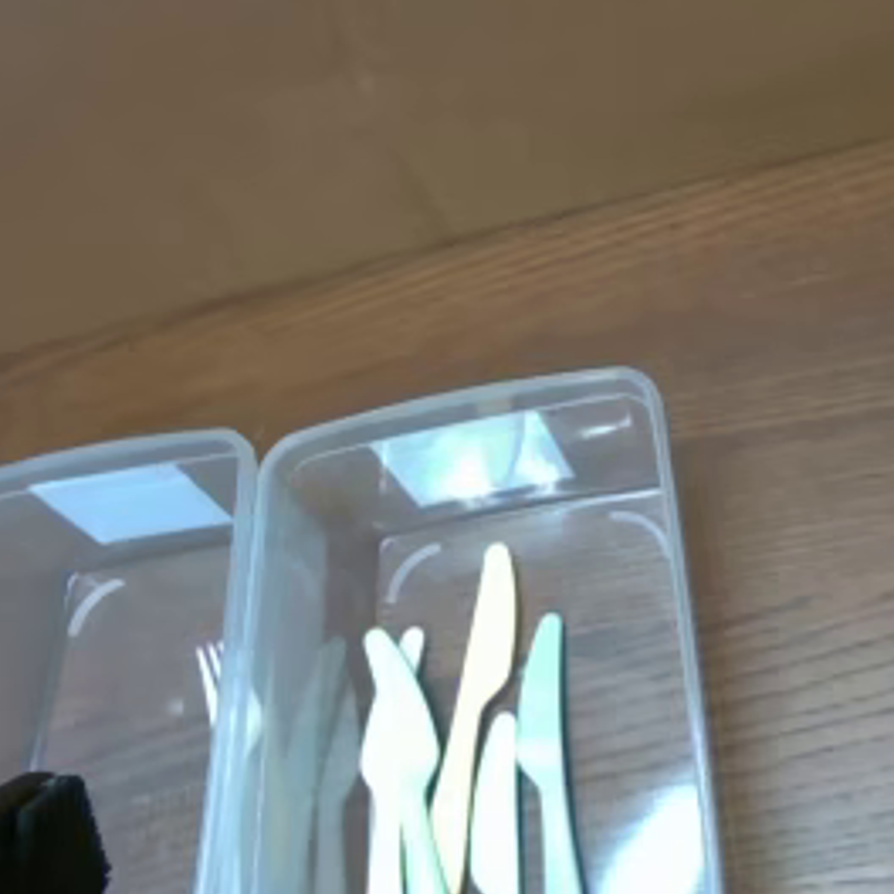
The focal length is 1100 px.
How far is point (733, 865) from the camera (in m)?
0.456
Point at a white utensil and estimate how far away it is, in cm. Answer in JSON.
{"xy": [492, 641], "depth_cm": 52.1}
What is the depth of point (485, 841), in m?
0.478
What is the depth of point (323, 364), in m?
0.646
